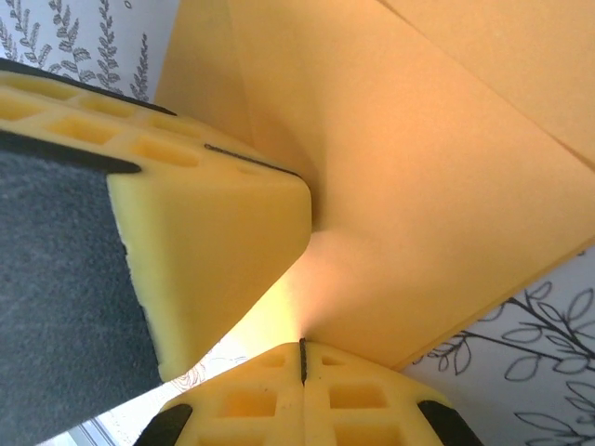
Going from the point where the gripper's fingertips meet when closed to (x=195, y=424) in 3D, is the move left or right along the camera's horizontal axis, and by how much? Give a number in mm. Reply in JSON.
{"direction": "left", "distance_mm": 18}

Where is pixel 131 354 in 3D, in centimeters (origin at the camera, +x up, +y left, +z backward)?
(-2.0, 2.5, -5.4)

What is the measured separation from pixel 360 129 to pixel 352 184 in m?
0.011

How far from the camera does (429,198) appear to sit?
0.062 meters

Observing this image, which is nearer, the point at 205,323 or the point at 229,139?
the point at 205,323

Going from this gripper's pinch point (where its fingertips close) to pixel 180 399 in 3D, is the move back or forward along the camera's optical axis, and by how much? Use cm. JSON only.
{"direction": "back", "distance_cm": 2.9}

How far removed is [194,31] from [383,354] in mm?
85

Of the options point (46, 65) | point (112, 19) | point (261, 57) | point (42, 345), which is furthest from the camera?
point (46, 65)

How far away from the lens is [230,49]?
7.9 centimetres

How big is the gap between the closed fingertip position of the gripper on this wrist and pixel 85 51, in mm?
115

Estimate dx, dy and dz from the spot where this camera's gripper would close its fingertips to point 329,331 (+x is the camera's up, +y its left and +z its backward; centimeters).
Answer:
(1.0, -0.6, 0.8)

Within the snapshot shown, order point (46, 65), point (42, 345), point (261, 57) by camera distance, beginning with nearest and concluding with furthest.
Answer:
point (42, 345) → point (261, 57) → point (46, 65)

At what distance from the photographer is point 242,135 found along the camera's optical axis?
0.084 metres

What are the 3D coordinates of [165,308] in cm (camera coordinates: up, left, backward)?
(-1.2, 1.9, -5.2)

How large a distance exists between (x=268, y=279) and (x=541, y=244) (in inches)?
1.80

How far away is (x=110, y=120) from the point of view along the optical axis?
0.203 feet

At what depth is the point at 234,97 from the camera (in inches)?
3.24

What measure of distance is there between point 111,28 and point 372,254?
97 millimetres

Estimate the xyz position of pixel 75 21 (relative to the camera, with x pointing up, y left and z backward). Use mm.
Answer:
(63, 70, -112)

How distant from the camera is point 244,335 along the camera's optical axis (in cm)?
10.6

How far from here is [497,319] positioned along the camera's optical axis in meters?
0.061

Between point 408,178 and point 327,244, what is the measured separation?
23 millimetres

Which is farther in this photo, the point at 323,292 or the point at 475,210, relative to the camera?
the point at 323,292

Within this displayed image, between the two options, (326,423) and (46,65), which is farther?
(46,65)

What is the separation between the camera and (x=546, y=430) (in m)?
0.062

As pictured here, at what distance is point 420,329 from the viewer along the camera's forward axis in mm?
71

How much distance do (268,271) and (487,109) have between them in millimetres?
45
